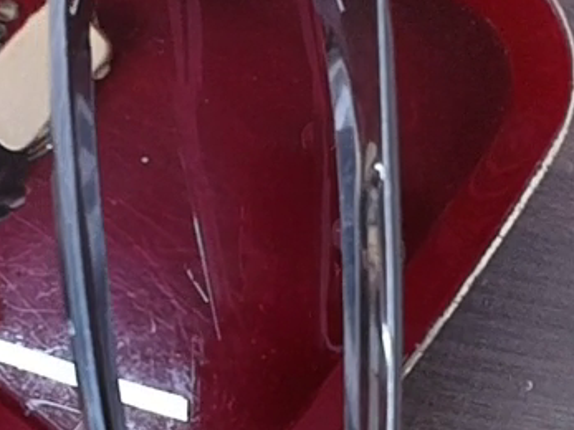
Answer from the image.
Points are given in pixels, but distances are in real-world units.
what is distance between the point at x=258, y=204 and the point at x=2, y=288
around 0.069 metres
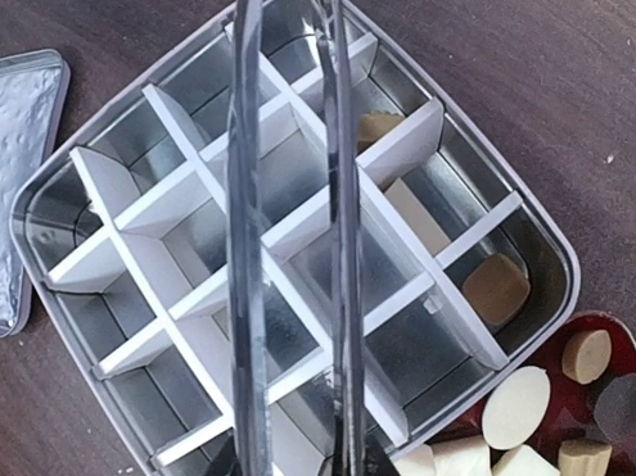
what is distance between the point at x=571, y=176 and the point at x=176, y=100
around 0.200 metres
